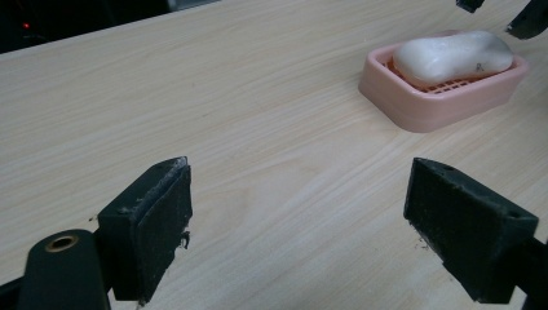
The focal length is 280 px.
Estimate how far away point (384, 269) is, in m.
0.161
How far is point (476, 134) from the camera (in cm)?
22.8
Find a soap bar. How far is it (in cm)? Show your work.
Pixel: (467, 54)
Edge pixels: (395, 66), (509, 50)
Span in the image = √((509 - 395)² + (66 - 50)²) = 115 px
Physical span ≈ 9.3 cm
Depth = focal length × physical span / span in the image = 280 × 9.3 / 115 = 22.6 cm
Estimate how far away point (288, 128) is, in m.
0.241
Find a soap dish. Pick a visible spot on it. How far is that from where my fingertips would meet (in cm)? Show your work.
Where the fingertips would meet: pixel (298, 173), depth ≈ 11.4 cm
Soap dish: pixel (421, 109), depth ≈ 21.7 cm
Ahead = object depth - fingertip depth = 21.7 - 11.4 = 10.3 cm
Right of the fingertips ≈ 10.5 cm
Down from the fingertips ≈ -4.3 cm
Distance = √(ahead² + right² + down²) = √(10.3² + 10.5² + (-4.3)²) = 15.3 cm
